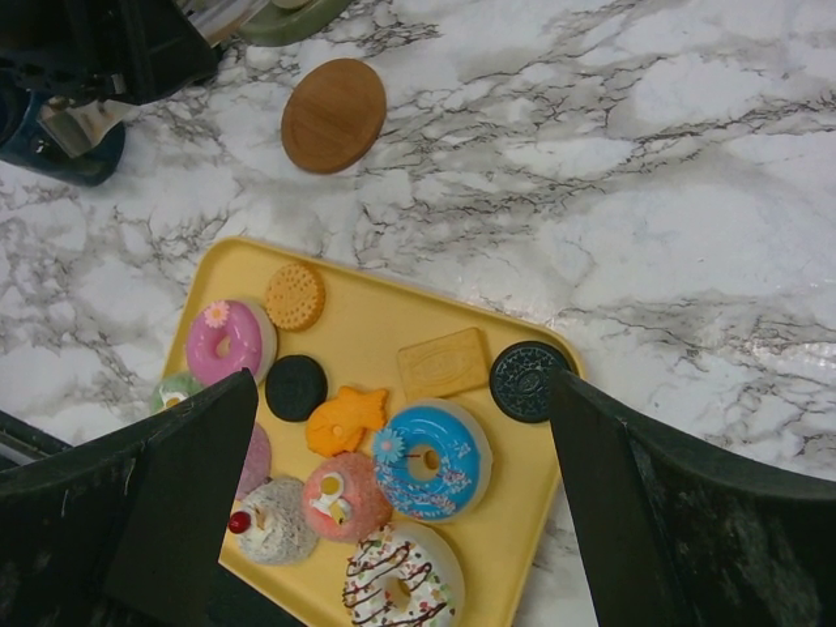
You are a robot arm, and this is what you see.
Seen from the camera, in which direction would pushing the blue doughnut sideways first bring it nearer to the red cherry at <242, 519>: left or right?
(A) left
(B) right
A

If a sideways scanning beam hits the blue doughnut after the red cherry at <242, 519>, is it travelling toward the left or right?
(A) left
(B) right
B

